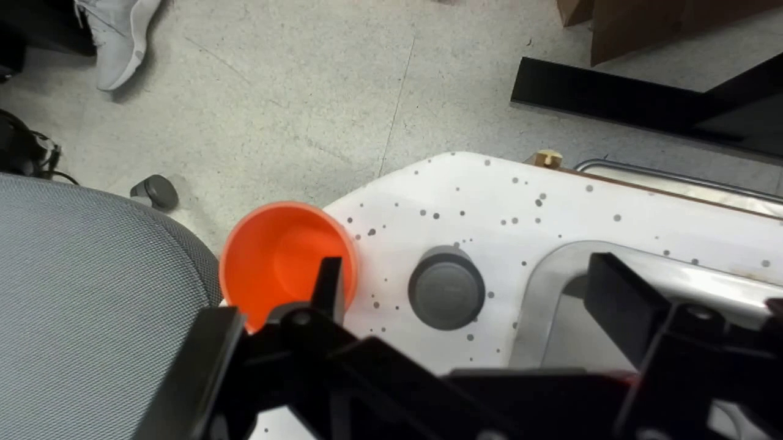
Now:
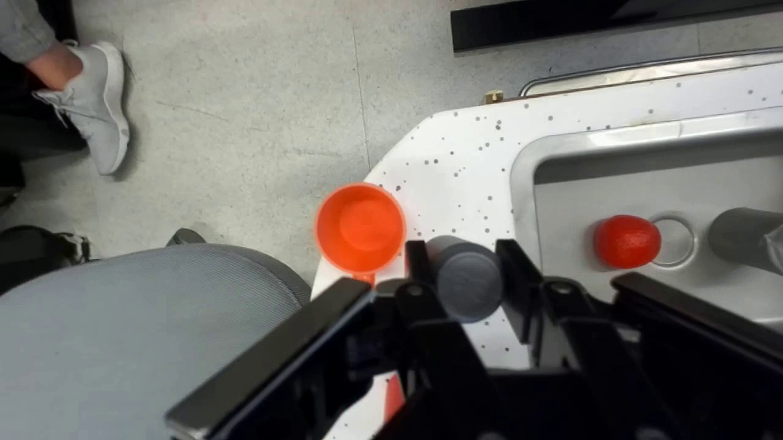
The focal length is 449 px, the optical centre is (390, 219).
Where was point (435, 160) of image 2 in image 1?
[436, 214]
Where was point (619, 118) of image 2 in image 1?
[717, 257]
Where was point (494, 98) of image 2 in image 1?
[548, 161]
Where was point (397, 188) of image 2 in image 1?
[371, 232]
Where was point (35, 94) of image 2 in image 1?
out of view
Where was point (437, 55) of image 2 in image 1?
[491, 97]
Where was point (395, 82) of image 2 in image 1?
[437, 109]
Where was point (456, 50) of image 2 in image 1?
[513, 99]
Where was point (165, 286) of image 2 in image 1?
[66, 236]
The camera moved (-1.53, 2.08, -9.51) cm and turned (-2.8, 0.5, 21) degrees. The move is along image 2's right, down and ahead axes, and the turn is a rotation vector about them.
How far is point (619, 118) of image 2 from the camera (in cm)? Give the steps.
Same point in image 1: (717, 257)
Lens distortion: small
With the camera's turn undone = (717, 257) rotated by (2.8, -0.5, -21) degrees = (700, 117)
Parallax in x = 700 − 619 = 81 px
Pixels from centre = 700 − 390 = 310 px
Depth = (focal length × move right − pixels from centre × move ahead) / parallax = (449 × (-1.53) − 310 × (-9.51)) / 81 = (-686.97 − (-2948.1)) / 81 = 2261.13 / 81 = 27.9 cm
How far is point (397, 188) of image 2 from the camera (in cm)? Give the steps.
Same point in image 1: (371, 232)
Lens distortion: small
With the camera's turn undone = (371, 232) rotated by (2.8, -0.5, -21) degrees = (369, 217)
Parallax in y = 217 − 188 = 29 px
Pixels from centre = 217 − 219 = -2 px
Depth = (focal length × move down − pixels from centre × move ahead) / parallax = (449 × 2.08 − (-2) × (-9.51)) / 29 = (933.92 − 19.02) / 29 = 914.9 / 29 = 31.5 cm
